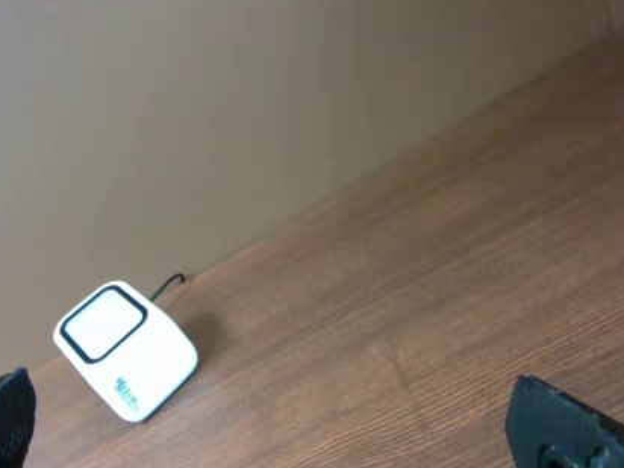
the surface at [552, 84] depth beyond the surface at [253, 436]: 23.9 centimetres
lens-to-surface at [559, 50] distance: 63.4 centimetres
the surface at [496, 221] depth value: 43.3 centimetres
the surface at [547, 300]/the surface at [123, 336] closer to camera: the surface at [547, 300]
the surface at [397, 394] depth: 33.1 centimetres
